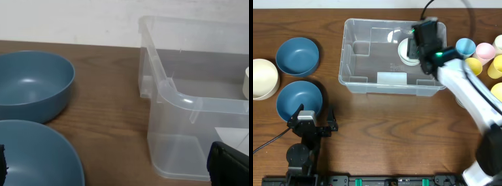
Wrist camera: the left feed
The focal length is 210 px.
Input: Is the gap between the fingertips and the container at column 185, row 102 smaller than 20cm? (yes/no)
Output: yes
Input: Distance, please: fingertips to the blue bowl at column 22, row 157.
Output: approx. 0.203m
